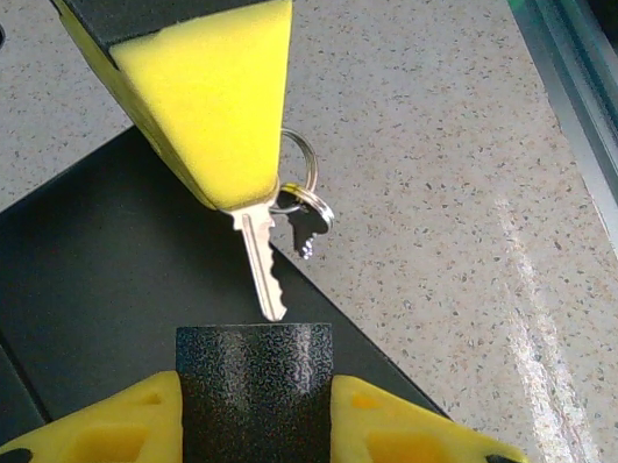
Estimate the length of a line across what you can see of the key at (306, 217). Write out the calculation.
True span ≈ 1.0 cm
Edges: (290, 223), (331, 209)
Span in the image = sqrt((331 - 290)^2 + (223 - 209)^2) = 43 px
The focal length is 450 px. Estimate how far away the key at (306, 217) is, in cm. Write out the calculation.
Distance from the camera = focal length * true span / span in the image = 450 * 1.0 / 43 = 10.5 cm
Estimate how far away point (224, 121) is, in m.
0.09
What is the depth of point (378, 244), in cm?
30.0
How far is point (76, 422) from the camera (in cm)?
7.1
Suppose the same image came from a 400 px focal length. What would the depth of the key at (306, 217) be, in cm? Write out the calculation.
Distance from the camera = focal length * true span / span in the image = 400 * 1.0 / 43 = 9.3 cm
